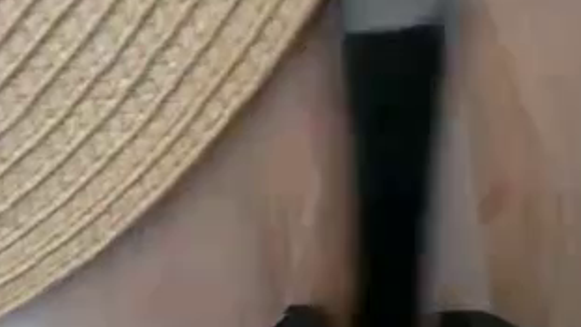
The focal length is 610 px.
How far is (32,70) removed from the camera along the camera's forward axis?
92mm

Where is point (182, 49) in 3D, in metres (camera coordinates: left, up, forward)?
(0.015, 0.016, 0.089)

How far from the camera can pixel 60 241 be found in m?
0.097

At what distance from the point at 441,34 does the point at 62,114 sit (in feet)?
0.182

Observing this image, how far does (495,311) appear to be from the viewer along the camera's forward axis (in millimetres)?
89

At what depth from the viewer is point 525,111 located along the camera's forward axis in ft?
0.277

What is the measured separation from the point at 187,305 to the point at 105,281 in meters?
0.014

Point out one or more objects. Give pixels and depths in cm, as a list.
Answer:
- dark utensil [387,176]: 8.9 cm

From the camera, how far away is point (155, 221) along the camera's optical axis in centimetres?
9.5

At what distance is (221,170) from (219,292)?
1.9 centimetres

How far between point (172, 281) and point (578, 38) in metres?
0.069

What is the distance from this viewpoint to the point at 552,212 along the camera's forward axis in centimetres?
8.5

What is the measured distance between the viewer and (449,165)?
0.086 m

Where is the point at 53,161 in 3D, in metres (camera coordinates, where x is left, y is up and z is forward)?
(0.035, 0.000, 0.094)

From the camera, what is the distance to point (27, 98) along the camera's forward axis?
93mm
